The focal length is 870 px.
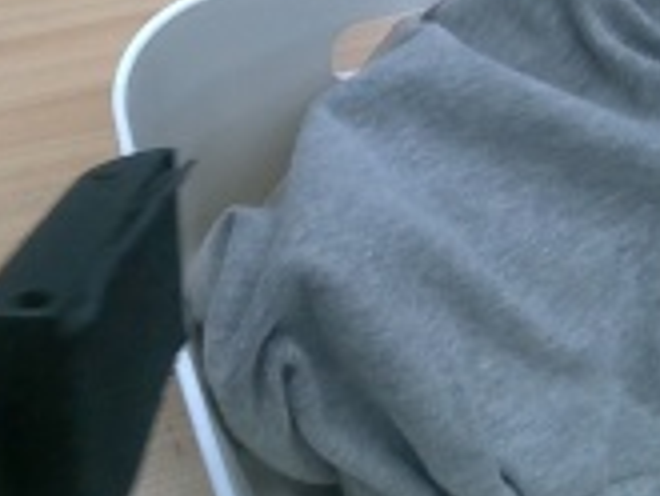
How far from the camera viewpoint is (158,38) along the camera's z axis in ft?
0.64

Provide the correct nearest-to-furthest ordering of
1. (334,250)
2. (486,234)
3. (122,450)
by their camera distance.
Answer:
(122,450)
(334,250)
(486,234)

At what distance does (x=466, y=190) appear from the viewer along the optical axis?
0.625 feet

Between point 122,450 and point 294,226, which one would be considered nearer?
point 122,450

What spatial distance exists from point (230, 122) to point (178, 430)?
8.6 centimetres

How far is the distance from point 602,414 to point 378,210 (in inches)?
2.70

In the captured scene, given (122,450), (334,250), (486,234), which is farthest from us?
(486,234)

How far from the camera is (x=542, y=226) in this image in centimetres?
19.2

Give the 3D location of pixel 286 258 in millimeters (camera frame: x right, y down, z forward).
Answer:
(-8, 1, 153)

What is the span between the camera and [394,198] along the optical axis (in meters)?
0.17

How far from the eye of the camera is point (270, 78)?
0.23 metres

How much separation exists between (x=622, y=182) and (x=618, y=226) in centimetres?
1.0

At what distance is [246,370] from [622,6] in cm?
11.8

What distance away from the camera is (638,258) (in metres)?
0.19

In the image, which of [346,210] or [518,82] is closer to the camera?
[346,210]

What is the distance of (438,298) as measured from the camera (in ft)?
0.56

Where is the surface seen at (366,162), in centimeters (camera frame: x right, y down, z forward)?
(0.7, -1.8, 17.8)

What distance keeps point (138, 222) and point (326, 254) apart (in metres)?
0.07

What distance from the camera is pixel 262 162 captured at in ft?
0.82

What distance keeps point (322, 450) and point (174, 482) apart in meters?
0.09

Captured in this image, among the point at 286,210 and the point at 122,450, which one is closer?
the point at 122,450

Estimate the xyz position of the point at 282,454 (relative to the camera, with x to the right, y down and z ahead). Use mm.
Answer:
(-9, 39, 170)

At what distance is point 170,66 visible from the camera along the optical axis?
0.20 meters
